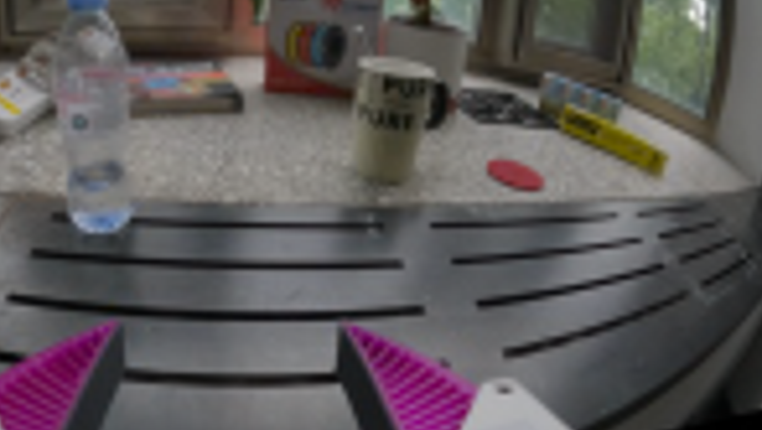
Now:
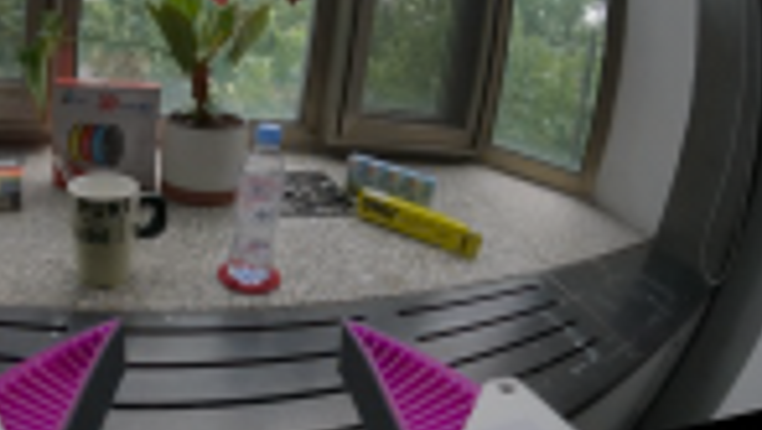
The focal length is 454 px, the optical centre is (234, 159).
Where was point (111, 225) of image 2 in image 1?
[416, 107]
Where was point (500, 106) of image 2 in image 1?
[637, 47]
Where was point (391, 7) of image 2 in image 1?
out of view
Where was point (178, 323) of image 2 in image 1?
[486, 216]
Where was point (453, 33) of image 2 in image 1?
out of view
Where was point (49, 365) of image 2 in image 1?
on the gripper
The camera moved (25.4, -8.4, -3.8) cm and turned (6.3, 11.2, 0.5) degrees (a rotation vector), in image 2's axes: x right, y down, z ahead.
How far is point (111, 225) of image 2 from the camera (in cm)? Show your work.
In image 1: (416, 107)
Lens distortion: too large to triangulate
Estimated depth ≈ 53.9 cm
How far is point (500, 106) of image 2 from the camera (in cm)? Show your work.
In image 1: (637, 47)
Lens distortion: too large to triangulate
Estimated depth ≈ 139.6 cm
